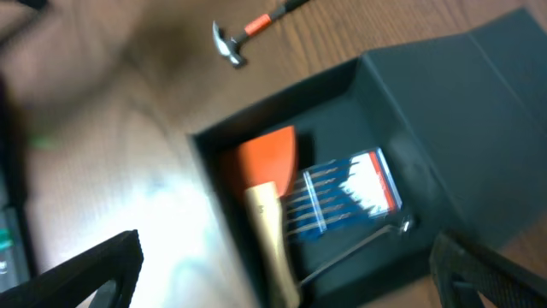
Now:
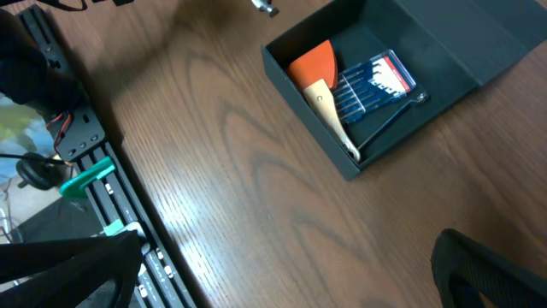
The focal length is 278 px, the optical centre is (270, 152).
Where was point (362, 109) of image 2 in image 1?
[322, 226]
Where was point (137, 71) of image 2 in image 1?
[66, 114]
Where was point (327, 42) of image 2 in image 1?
[290, 128]
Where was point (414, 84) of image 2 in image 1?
[399, 203]
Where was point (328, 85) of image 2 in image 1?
[278, 191]
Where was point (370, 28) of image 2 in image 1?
[359, 107]
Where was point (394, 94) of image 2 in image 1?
[371, 211]
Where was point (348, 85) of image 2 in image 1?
[310, 188]
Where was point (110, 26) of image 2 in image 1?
[48, 51]
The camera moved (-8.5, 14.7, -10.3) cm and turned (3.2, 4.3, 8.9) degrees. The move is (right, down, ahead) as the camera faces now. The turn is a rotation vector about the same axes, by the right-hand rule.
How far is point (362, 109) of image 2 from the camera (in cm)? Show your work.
Match in image 1: (322, 226)
Lens distortion: small
Corrected for the turn = (322, 226) rotated by (-3.2, -4.3, -8.9) degrees = (313, 234)
Shift in y = 234 - 109 = 125 px
Pixels from centre = 234 - 152 = 82 px
Depth = (focal length * move down - pixels from centre * move ahead) / shift = (278 * 14.7 - 82 * (-10.3)) / 125 = (4086.6 - (-844.6)) / 125 = 4931.2 / 125 = 39.4 cm
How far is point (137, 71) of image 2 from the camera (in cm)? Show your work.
Match in image 1: (66, 114)
Lens distortion: small
Corrected for the turn = (66, 114) rotated by (-3.2, -4.3, -8.9) degrees = (30, 163)
Shift in x = 30 - 137 = -107 px
Pixels from centre = 30 - 270 = -240 px
Depth = (focal length * move right - pixels from centre * move ahead) / shift = (278 * (-8.5) - (-240) * (-10.3)) / (-107) = (-2363 - 2472) / (-107) = -4835 / (-107) = 45.2 cm
